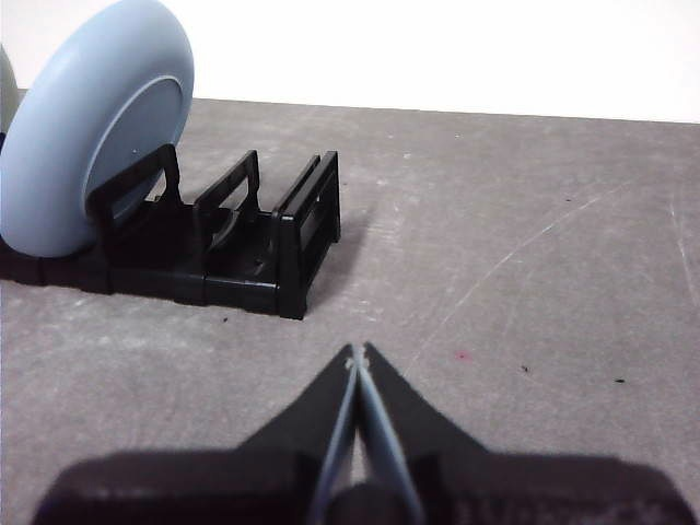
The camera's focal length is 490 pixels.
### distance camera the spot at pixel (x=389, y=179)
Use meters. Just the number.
0.528

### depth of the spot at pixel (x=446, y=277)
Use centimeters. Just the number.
37.5

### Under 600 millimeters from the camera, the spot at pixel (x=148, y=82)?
yes

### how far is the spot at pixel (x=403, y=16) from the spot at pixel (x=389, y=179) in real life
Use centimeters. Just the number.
30.2

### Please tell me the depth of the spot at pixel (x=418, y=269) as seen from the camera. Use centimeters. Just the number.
38.4

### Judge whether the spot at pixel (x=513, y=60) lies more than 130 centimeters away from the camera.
no

